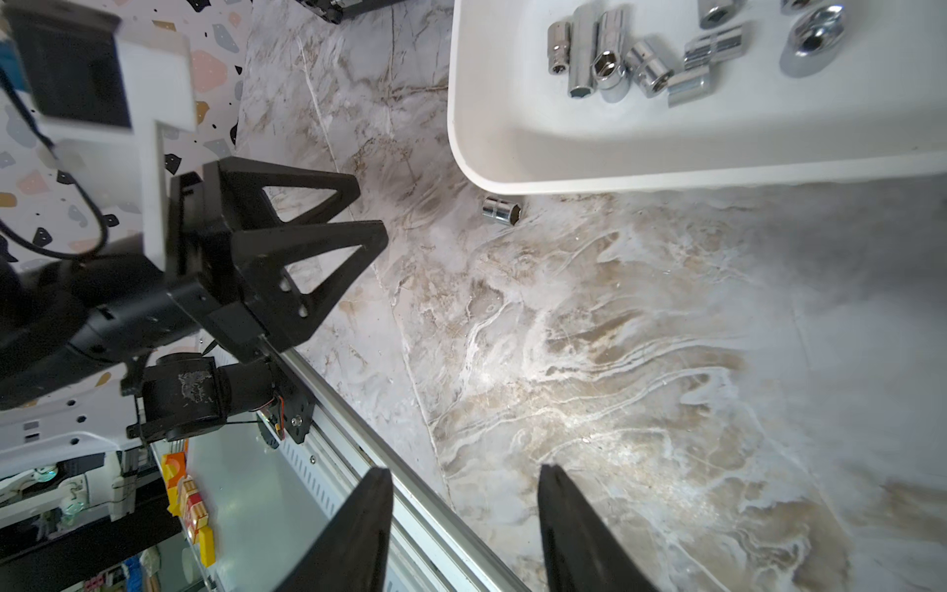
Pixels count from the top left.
Left of the end effector or right of it, where's the chrome socket at [721, 46]? Answer in a sentence.
Relative to the gripper, the chrome socket at [721, 46] is on the right.
After a 7 cm push forward along its pointing axis, is the end effector still shy of the chrome socket at [721, 46]? Yes or no?
Yes
Which way, up or down in its own camera frame, should the end effector shift to point directly at the chrome socket at [721, 46]? Answer in a sentence.
As shown by the wrist cam, the gripper reaches the chrome socket at [721, 46] in aim by moving up.
